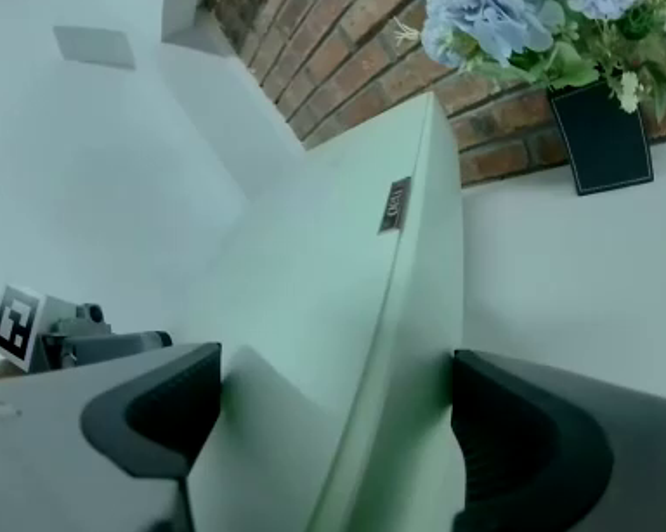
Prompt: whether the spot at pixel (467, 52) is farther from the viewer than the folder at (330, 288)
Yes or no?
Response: yes

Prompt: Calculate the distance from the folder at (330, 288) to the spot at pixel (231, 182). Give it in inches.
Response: ~22 in

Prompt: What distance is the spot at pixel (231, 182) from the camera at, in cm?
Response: Looks like 55 cm.

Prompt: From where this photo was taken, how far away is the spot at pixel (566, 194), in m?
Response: Somewhere near 0.23 m.

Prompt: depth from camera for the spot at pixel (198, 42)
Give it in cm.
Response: Approximately 47 cm.

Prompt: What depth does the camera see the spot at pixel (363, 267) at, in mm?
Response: About 86 mm.

